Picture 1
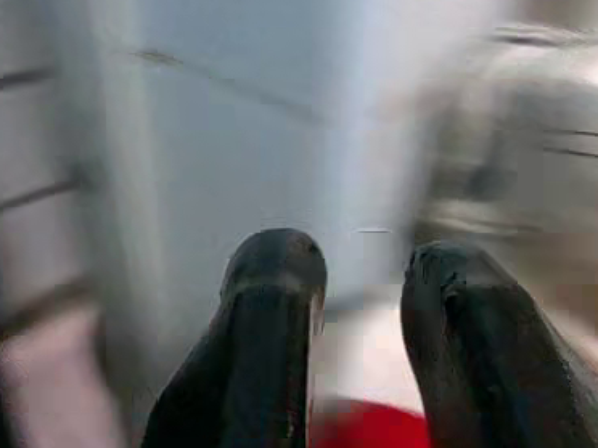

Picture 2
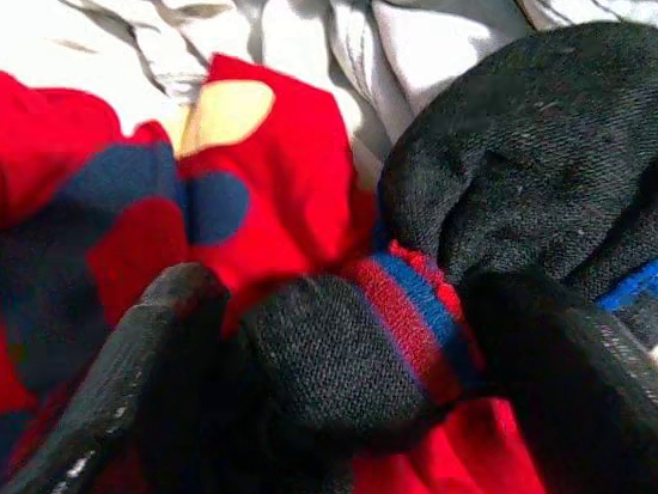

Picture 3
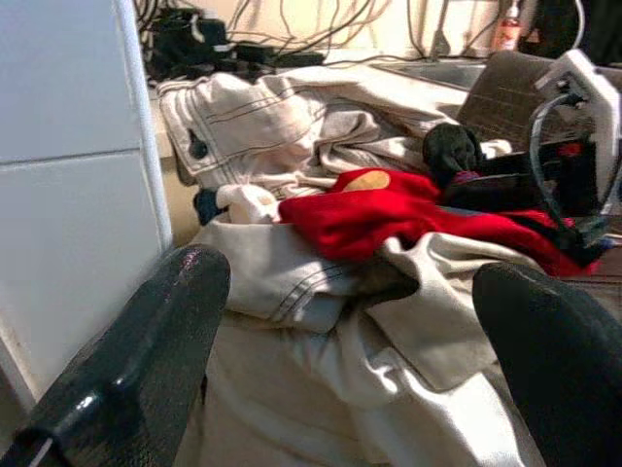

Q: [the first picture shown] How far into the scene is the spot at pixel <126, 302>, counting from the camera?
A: approx. 42.9 cm
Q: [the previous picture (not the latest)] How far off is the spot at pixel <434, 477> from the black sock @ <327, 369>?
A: approx. 3.8 cm
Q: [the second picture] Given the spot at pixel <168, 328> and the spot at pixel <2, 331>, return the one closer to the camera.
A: the spot at pixel <168, 328>
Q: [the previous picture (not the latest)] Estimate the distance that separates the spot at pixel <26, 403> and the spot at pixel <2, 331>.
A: approx. 2.1 cm
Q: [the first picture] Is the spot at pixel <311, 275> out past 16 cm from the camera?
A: no
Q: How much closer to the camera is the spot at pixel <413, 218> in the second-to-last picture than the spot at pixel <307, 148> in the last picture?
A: 28.0 cm
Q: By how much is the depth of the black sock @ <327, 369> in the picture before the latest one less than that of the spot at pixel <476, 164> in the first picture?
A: 18.4 cm
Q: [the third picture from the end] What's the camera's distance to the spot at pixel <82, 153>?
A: approx. 37.5 cm
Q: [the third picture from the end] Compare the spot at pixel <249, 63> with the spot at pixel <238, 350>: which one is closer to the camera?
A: the spot at pixel <238, 350>
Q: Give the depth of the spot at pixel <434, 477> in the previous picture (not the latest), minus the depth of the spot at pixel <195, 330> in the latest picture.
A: 2.3 cm
